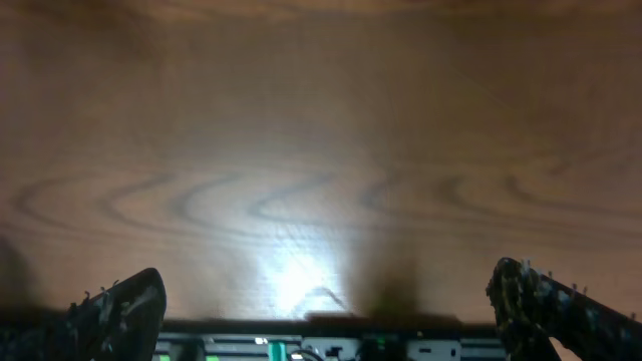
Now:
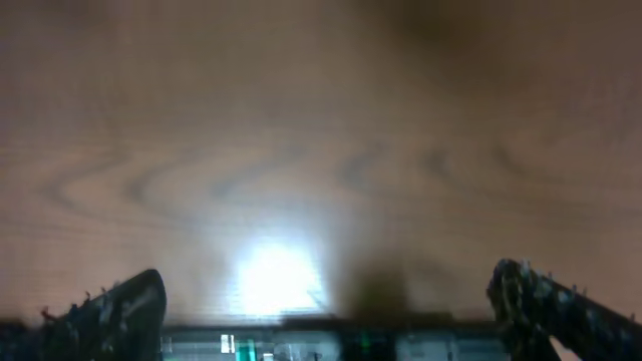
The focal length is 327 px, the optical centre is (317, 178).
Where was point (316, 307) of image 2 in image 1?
[337, 307]
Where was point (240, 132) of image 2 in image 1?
[270, 154]
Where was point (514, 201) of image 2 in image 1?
[519, 219]
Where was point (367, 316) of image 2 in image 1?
[382, 316]
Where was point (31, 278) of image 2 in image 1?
[87, 278]
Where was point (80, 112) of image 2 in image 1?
[125, 134]
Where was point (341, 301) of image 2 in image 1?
[359, 303]
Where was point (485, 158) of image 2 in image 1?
[494, 181]
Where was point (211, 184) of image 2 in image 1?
[244, 200]
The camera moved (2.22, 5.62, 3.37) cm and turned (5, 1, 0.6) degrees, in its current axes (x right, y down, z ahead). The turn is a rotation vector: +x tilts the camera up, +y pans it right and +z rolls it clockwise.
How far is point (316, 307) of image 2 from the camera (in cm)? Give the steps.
In image 1: (337, 307)
Lens distortion: small
Without the rotation = (337, 307) rotated by (-5, -1, -0.6) degrees = (334, 341)
Parallax in y = 341 - 307 = 34 px
Pixels from centre = 341 - 178 = 163 px
Depth = (focal length * move down - pixels from centre * move ahead) / parallax = (327 * 5.62 - 163 * 3.37) / 34 = (1837.74 - 549.31) / 34 = 1288.43 / 34 = 37.9 cm
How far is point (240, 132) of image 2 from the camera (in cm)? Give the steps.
In image 1: (270, 154)
Lens distortion: small
Without the rotation = (270, 154) rotated by (-5, -1, -0.6) degrees = (264, 183)
Parallax in y = 183 - 132 = 51 px
Pixels from centre = 183 - 178 = 5 px
Depth = (focal length * move down - pixels from centre * move ahead) / parallax = (327 * 5.62 - 5 * 3.37) / 51 = (1837.74 - 16.85) / 51 = 1820.89 / 51 = 35.7 cm
